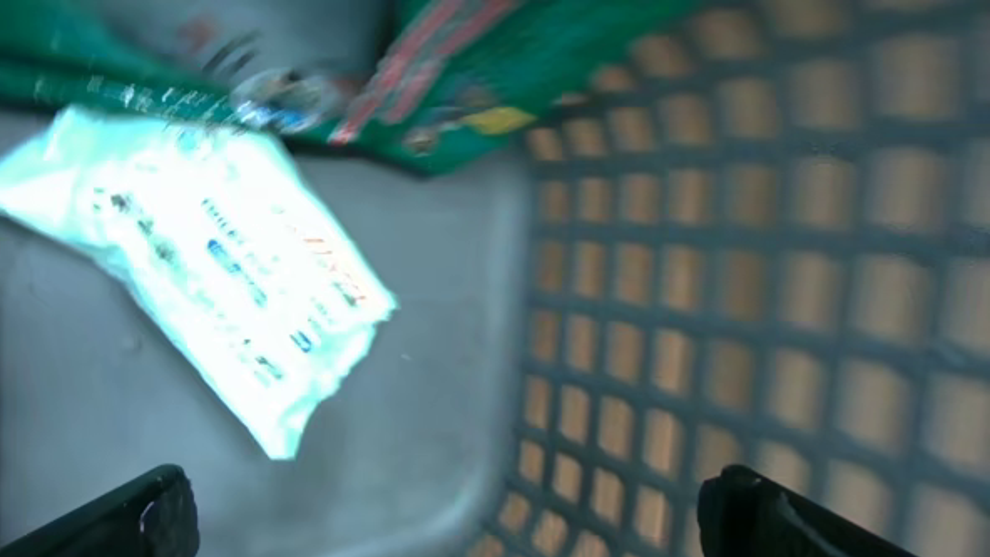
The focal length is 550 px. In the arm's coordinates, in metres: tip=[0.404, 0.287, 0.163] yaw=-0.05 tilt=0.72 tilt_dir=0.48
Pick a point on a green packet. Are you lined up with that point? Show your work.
Green packet: pixel (485, 57)
Where the gripper would land if lowered straight down: (257, 369)
Gap right in the picture ≈ 0.053 m
Gap up in the picture ≈ 0.098 m
Picture right, in the arm's axes = (cos(yaw), sin(yaw)) = (cos(-0.05), sin(-0.05)) = (0.999, -0.050)
Picture up, in the arm's axes = (-sin(yaw), cos(yaw)) = (0.050, 0.999)
Move = gap right · picture right + gap up · picture up = 0.053 · (0.999, -0.050) + 0.098 · (0.050, 0.999) = (0.058, 0.095) m
Goal = tip + move = (0.404, 0.287) + (0.058, 0.095) = (0.462, 0.382) m
Length of the move = √(0.058² + 0.095²) = 0.111 m
Lined up (within 0.02 m)? 0.111 ≥ 0.02, so no
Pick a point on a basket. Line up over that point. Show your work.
Basket: pixel (758, 295)
Where the gripper would land if lowered straight down: (257, 369)
Gap right in the picture ≈ 0.155 m
Gap up in the picture ≈ 0.026 m
Picture right, in the arm's axes = (cos(yaw), sin(yaw)) = (cos(-0.05), sin(-0.05)) = (0.999, -0.050)
Picture up, in the arm's axes = (-sin(yaw), cos(yaw)) = (0.050, 0.999)
Move = gap right · picture right + gap up · picture up = 0.155 · (0.999, -0.050) + 0.026 · (0.050, 0.999) = (0.156, 0.018) m
Goal = tip + move = (0.404, 0.287) + (0.156, 0.018) = (0.560, 0.305) m
Length of the move = √(0.156² + 0.018²) = 0.157 m
Already lined up (within 0.02 m)? 0.157 ≥ 0.02, so no
